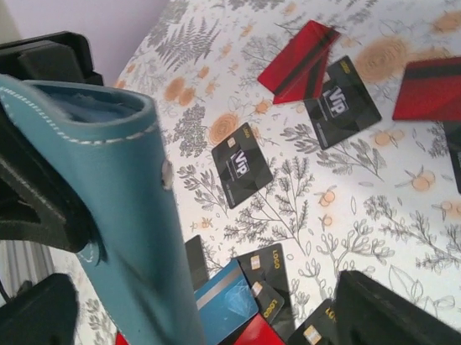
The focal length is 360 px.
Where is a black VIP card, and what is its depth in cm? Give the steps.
Position in the image: (241, 164)
Endpoints: (219, 175), (262, 154)
Apparent span = √((262 − 219)² + (175 − 154)²) = 48 px
Physical span ≈ 5.2 cm
Distance from the camera = focal length × physical span ÷ apparent span = 360 × 5.2 ÷ 48 = 39.0 cm
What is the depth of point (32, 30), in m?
0.608
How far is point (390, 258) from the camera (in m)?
0.240
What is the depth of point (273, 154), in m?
0.346
